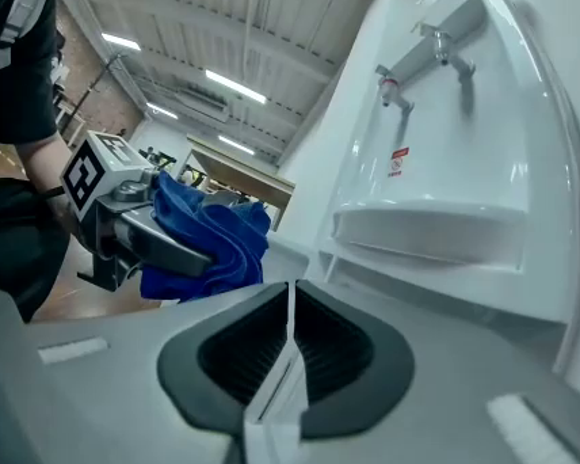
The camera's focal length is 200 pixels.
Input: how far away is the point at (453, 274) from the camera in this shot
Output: 11.9 centimetres
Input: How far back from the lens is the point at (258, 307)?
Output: 9.2 centimetres
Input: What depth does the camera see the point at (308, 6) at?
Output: 145.8 centimetres
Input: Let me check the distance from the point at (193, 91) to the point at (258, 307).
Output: 525.8 centimetres
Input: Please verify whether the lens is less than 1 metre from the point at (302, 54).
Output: No
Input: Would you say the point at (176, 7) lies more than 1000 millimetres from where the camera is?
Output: Yes
